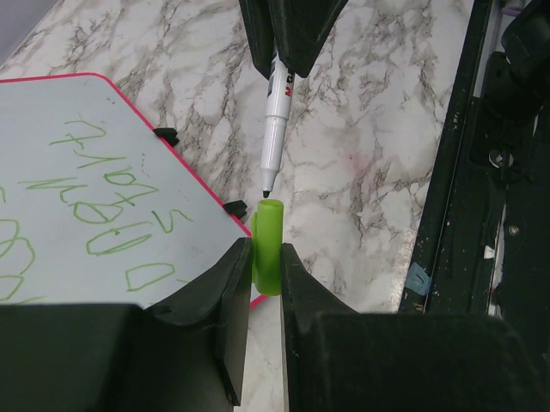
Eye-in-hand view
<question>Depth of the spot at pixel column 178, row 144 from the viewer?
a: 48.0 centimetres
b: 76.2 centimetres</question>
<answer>a: 48.0 centimetres</answer>
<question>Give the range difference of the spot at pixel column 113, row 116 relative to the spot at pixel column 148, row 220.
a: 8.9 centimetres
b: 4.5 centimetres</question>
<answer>a: 8.9 centimetres</answer>
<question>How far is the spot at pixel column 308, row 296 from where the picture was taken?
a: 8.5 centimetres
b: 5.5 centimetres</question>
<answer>a: 8.5 centimetres</answer>
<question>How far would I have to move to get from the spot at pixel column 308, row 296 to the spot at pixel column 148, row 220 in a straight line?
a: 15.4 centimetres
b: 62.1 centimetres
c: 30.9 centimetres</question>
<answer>c: 30.9 centimetres</answer>
